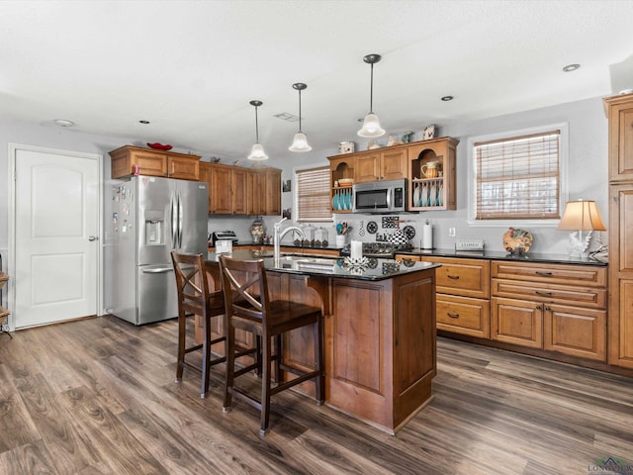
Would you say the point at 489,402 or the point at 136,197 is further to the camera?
the point at 136,197

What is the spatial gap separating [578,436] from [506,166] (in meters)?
2.89

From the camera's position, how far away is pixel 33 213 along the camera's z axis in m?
4.41

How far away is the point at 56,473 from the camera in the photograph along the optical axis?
71.6 inches

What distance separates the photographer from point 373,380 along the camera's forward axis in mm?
2238

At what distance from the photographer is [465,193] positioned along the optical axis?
4418 mm

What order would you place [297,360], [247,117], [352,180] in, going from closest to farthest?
1. [297,360]
2. [247,117]
3. [352,180]

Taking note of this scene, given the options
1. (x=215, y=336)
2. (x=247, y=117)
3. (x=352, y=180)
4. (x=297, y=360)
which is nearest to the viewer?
(x=297, y=360)

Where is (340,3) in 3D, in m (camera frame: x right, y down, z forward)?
(0.14, -1.34, 2.09)

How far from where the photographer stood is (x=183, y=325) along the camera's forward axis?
2895mm

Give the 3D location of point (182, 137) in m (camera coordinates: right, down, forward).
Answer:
(-1.87, -1.40, 5.06)

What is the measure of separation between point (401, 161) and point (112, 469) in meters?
4.10

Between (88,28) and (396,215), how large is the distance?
385cm

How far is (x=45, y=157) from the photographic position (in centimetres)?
451

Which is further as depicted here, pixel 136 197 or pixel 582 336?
pixel 136 197

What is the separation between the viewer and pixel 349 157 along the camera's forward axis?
514 centimetres

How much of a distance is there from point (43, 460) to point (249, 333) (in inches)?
61.1

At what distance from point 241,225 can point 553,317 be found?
16.2 ft

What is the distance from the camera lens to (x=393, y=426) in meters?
2.14

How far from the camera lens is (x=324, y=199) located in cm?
591

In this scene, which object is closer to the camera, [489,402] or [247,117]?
[489,402]

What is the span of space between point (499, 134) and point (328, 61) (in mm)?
2411

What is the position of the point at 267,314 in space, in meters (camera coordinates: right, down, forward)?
(-0.29, 0.45, 2.13)
